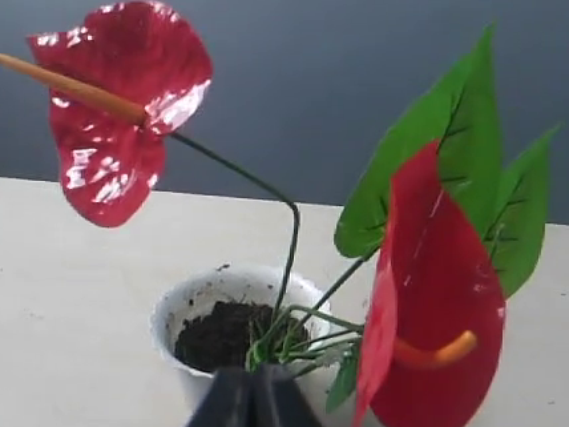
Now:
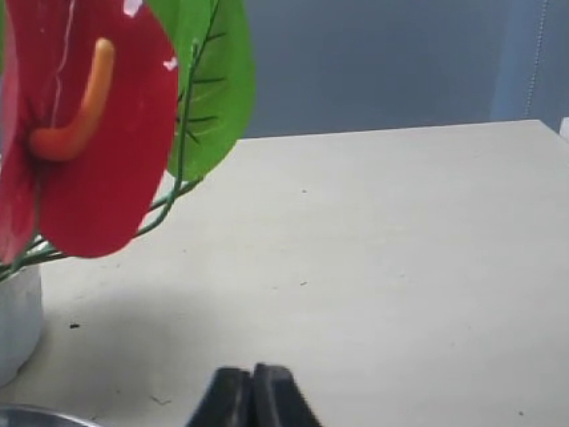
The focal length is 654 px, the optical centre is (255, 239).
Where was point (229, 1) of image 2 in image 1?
[536, 173]
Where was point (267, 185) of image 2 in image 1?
hidden
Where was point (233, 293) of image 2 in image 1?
hidden
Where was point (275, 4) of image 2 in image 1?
[556, 74]
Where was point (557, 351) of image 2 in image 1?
out of view
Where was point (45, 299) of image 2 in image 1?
hidden
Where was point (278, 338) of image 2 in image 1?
out of view
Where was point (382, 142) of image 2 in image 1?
out of view
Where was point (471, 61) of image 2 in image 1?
out of view
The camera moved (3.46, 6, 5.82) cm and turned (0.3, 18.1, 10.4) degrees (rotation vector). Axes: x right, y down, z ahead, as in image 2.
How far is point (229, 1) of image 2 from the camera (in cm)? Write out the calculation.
Match in image 1: (536, 173)
Lens distortion: small
Without the rotation = (536, 173) rotated by (-0.3, -18.1, -10.4) degrees = (300, 153)
Disparity in y = 153 - 1 = 152 px
Pixels from centre = 153 - 239 = -86 px
Depth = (focal length * move down - pixels from centre * move ahead) / disparity = (654 * 6 - (-86) * 5.82) / 152 = (3924 - (-500.52)) / 152 = 4424.52 / 152 = 29.1 cm
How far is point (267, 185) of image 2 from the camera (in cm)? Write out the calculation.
Match in image 1: hidden, so can't triangulate
Depth ~ 55.8 cm
